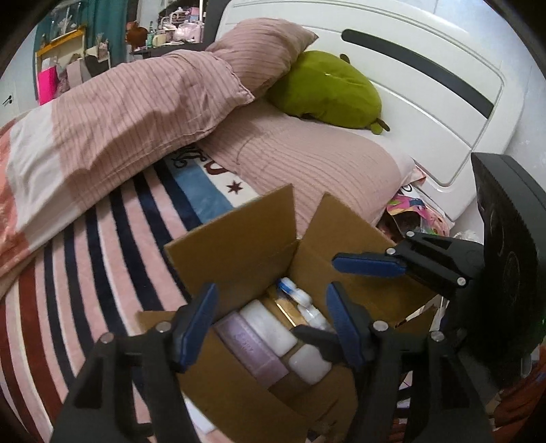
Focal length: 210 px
### The green plush at [327, 88] is it farther from camera than the open cardboard box at [239, 245]? Return a boolean.
true

### Is the surface at [374, 177] or the surface at [124, 273] the nearer one?
the surface at [124, 273]

### Is the bed at [102, 238] less than 74 centimetres out from the lens? Return a boolean.
true

